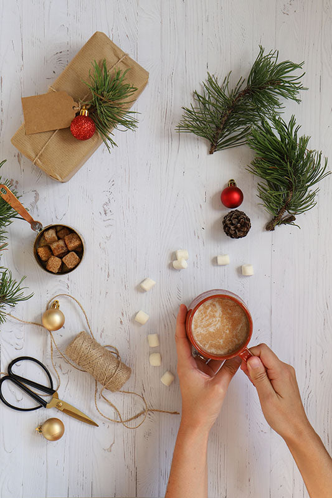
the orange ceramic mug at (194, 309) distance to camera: 812mm
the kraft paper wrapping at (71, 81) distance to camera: 838mm
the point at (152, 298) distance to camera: 892mm
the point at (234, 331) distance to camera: 817mm
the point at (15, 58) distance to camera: 883mm
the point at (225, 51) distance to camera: 881mm
